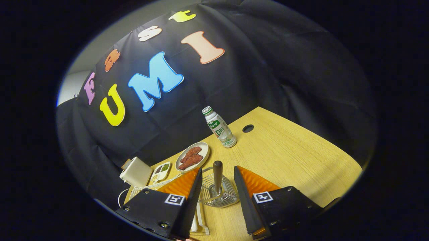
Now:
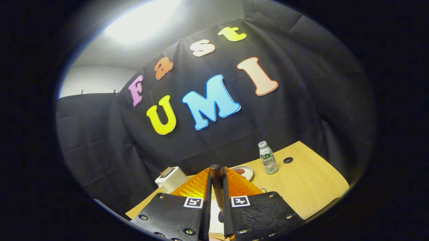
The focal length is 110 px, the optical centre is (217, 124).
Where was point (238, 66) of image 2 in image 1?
[182, 41]
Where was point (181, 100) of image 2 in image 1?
[127, 85]
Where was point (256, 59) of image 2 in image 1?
[201, 32]
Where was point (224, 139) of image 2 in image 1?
[173, 116]
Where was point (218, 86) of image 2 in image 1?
[159, 62]
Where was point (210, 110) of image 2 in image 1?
[154, 87]
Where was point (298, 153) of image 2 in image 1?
[260, 119]
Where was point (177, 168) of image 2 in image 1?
[135, 158]
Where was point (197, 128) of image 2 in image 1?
[145, 109]
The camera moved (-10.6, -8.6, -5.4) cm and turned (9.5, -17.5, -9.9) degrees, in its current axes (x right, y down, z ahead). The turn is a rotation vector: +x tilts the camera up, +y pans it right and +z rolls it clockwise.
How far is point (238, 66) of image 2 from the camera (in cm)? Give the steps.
Same point in image 1: (182, 41)
Lens distortion: too large to triangulate
Estimated depth ≈ 63.9 cm
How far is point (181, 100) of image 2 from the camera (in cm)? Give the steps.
Same point in image 1: (127, 85)
Lens distortion: too large to triangulate
Estimated depth ≈ 77.0 cm
